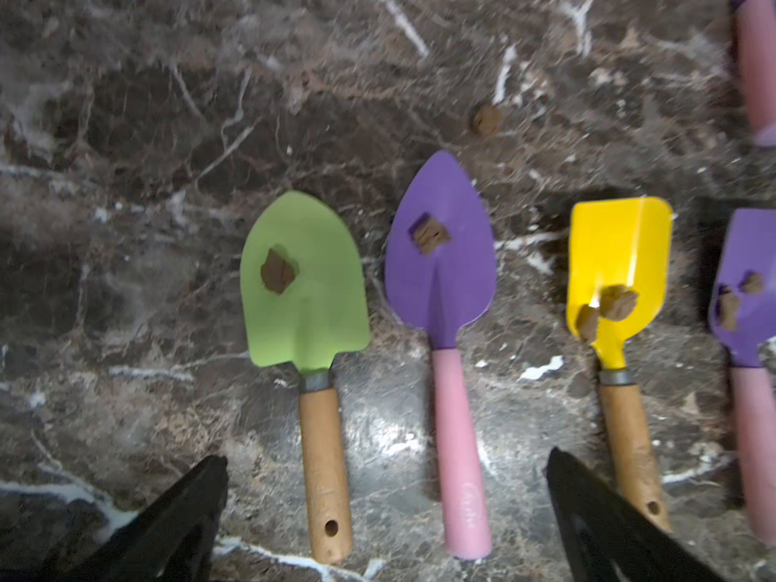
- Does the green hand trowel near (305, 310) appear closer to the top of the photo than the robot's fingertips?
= yes
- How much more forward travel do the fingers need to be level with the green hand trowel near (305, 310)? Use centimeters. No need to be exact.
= 11
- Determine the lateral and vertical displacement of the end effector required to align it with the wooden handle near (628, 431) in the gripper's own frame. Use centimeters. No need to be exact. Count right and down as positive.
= [15, 8]
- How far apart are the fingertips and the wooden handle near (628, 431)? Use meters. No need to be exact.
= 0.19
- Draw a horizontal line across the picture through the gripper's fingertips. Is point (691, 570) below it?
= yes
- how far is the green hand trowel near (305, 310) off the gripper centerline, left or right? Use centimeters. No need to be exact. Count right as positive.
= -5
